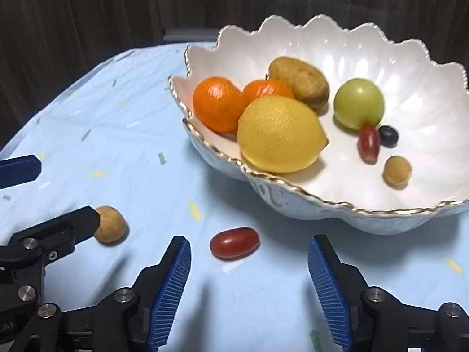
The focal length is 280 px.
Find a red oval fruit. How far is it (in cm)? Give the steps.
Position in the image: (234, 242)
Endpoints: (210, 250), (259, 238)
Span in the image = sqrt((259 - 210)^2 + (250 - 238)^2) = 50 px
True span ≈ 3.1 cm
Distance from the camera = focal length * true span / span in the image = 280 * 3.1 / 50 = 17.4 cm
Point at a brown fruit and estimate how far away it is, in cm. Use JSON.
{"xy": [110, 223], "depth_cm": 16.5}
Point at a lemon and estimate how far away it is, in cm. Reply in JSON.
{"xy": [281, 134], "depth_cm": 17.5}
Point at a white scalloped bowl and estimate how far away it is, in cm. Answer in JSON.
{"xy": [332, 28], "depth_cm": 29.6}
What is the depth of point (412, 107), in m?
0.252
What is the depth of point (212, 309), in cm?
14.3
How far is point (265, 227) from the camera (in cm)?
18.2
